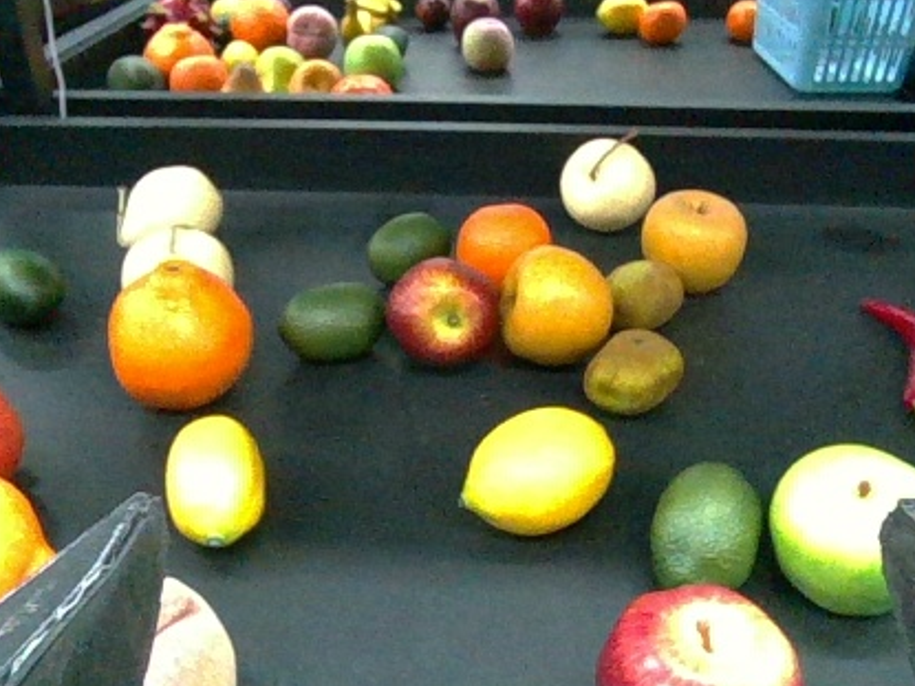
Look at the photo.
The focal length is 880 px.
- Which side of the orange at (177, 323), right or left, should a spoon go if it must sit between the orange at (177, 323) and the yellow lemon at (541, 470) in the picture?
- right
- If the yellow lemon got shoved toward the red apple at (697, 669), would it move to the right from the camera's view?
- yes
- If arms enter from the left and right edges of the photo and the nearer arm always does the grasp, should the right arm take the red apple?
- yes
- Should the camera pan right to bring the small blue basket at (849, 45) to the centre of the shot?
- yes
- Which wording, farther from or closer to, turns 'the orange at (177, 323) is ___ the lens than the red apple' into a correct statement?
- farther from
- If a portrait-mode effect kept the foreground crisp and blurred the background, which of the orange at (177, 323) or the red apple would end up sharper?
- the red apple
